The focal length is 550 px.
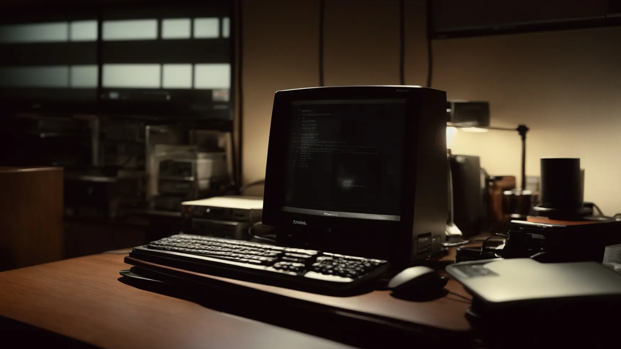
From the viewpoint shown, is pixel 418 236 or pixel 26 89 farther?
pixel 26 89

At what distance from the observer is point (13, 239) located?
172 centimetres

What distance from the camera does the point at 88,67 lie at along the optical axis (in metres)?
2.59

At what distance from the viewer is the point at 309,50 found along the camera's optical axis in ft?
7.07

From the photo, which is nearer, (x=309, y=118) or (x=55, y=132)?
(x=309, y=118)

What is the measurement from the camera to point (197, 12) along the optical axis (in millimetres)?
2324

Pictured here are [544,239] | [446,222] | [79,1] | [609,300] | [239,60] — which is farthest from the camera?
[79,1]

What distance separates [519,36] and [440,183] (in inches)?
29.7

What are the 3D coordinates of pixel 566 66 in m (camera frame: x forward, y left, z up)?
(1.75, -0.80, 0.34)

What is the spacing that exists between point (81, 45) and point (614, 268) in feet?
7.87

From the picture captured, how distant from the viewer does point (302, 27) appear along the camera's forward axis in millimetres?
2173

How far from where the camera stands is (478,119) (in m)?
1.77

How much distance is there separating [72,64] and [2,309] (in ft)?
6.15

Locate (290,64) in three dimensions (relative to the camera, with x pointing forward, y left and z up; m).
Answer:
(2.20, 0.08, 0.44)

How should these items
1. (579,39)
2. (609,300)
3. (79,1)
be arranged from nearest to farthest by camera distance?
(609,300) → (579,39) → (79,1)

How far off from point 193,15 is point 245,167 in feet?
2.25

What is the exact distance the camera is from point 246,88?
90.6 inches

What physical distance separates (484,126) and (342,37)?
64 centimetres

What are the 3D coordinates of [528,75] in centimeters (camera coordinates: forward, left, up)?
(180, -70, 32)

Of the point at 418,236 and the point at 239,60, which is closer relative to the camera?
the point at 418,236

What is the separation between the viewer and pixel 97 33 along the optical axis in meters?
2.55

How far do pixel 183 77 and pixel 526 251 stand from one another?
1608 mm

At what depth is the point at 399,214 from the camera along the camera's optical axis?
125cm
